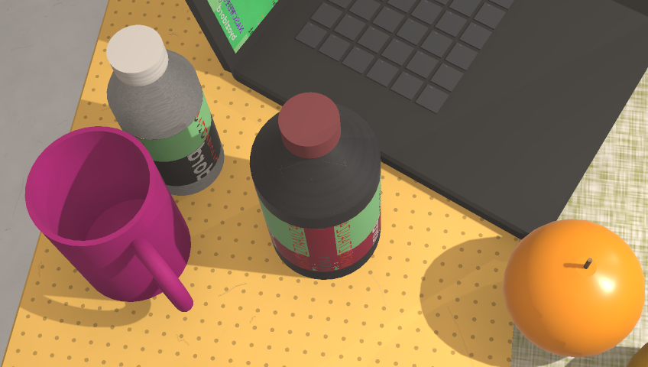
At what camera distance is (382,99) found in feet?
1.902

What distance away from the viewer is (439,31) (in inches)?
23.59

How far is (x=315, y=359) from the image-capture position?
0.523 metres

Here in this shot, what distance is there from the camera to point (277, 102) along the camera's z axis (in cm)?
59.2

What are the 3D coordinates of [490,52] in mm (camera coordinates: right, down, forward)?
(111, -87, 590)

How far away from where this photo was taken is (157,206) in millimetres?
477

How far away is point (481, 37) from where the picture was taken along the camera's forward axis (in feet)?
1.949

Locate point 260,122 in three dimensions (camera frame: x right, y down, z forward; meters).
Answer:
(-0.043, -0.041, 0.592)

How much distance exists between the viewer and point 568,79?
578 millimetres

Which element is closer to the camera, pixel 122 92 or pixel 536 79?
pixel 122 92

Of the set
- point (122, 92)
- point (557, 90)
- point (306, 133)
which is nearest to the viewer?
point (306, 133)

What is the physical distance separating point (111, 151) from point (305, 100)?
136 millimetres

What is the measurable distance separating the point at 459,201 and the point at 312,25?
0.525 ft

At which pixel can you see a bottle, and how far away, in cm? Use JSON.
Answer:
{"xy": [163, 109], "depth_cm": 48.5}

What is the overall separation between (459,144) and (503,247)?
7.0cm

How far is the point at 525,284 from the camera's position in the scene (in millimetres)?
475

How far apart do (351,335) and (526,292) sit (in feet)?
0.366
